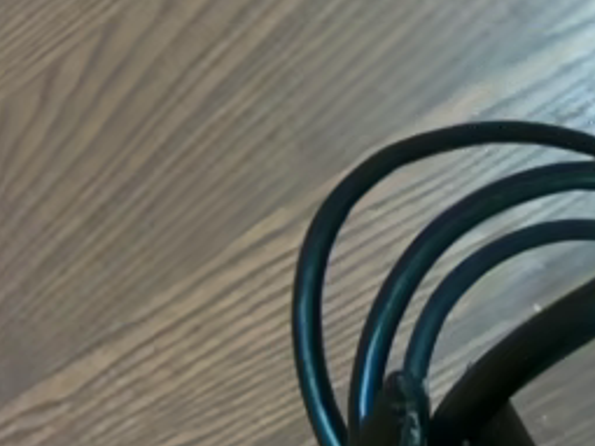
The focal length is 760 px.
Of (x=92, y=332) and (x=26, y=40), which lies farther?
(x=26, y=40)

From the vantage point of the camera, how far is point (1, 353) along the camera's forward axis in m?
0.371

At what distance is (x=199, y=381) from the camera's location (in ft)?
1.066

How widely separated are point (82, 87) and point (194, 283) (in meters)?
0.106

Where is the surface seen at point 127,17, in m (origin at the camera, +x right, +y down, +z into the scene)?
(-0.074, -0.092, 0.352)

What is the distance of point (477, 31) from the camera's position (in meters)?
0.278

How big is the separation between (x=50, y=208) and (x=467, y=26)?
202 mm

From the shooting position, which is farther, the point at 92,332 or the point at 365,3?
the point at 92,332

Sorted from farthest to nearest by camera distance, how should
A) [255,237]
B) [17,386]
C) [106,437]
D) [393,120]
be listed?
[17,386] → [106,437] → [255,237] → [393,120]

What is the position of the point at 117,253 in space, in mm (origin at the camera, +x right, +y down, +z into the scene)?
(-73, 12, 346)

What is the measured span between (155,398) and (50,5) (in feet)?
0.606

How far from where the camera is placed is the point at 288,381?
307 millimetres

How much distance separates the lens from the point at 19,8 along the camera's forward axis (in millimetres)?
380

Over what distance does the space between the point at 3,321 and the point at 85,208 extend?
0.063 meters

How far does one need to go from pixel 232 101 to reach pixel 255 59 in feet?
0.066

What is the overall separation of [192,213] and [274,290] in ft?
0.163

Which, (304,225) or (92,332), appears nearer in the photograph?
(304,225)

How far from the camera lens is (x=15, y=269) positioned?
371 millimetres

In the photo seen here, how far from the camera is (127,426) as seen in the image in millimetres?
339

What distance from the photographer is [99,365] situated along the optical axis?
1.140 feet

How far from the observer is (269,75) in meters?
0.318

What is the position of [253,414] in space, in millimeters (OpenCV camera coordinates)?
(-15, 74, 313)

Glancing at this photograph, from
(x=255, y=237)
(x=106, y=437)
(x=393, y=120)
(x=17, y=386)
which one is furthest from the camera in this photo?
(x=17, y=386)
